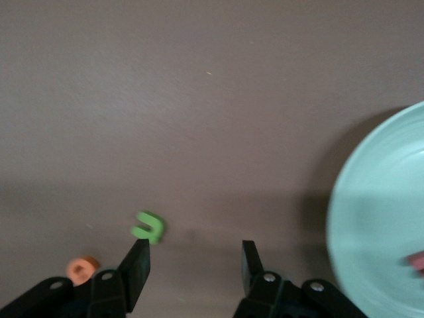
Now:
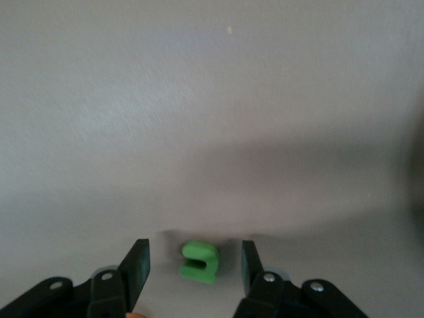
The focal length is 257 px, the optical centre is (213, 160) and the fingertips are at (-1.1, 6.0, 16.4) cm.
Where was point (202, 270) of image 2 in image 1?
[149, 232]
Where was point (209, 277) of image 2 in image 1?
[154, 238]
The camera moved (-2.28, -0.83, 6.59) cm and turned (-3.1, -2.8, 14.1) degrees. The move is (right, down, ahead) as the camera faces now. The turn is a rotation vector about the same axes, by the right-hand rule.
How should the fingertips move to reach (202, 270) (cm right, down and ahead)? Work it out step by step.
Same point in image 1: (149, 232)
Lens distortion: small
Without the rotation = (149, 232) rotated by (3.1, 2.8, -14.1) degrees = (180, 228)
Parallax in y = 228 - 270 = -42 px
Pixels from centre = 228 - 160 = 68 px
Depth = (focal length * move down - pixels from centre * move ahead) / parallax = (257 * (-0.83) - 68 * 6.59) / (-42) = (-213.31 - 448.12) / (-42) = -661.43 / (-42) = 15.7 cm
Right of the camera = (x - centre x) * depth / focal length = (202 - 213) * 15.7 / 257 = -0.7 cm
Down from the camera = (y - centre y) * depth / focal length = (270 - 160) * 15.7 / 257 = 6.7 cm
From the fingertips = (right, down, depth) - fingertips = (-0.7, 6.7, 15.7) - (-1.1, 6.0, 16.4) = (0.4, 0.7, -0.7) cm
Would closing now pinch that exact spot? yes
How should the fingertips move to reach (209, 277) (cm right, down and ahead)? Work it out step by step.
Same point in image 1: (154, 238)
Lens distortion: small
Without the rotation = (154, 238) rotated by (3.1, 2.8, -14.1) degrees = (186, 233)
Parallax in y = 233 - 277 = -44 px
Pixels from centre = 233 - 160 = 73 px
Depth = (focal length * move down - pixels from centre * move ahead) / parallax = (257 * (-0.83) - 73 * 6.59) / (-44) = (-213.31 - 481.07) / (-44) = -694.38 / (-44) = 15.8 cm
Right of the camera = (x - centre x) * depth / focal length = (209 - 213) * 15.8 / 257 = -0.2 cm
Down from the camera = (y - centre y) * depth / focal length = (277 - 160) * 15.8 / 257 = 7.2 cm
From the fingertips = (right, down, depth) - fingertips = (-0.2, 7.2, 15.8) - (-1.1, 6.0, 16.4) = (0.9, 1.2, -0.6) cm
Would closing now pinch that exact spot? maybe
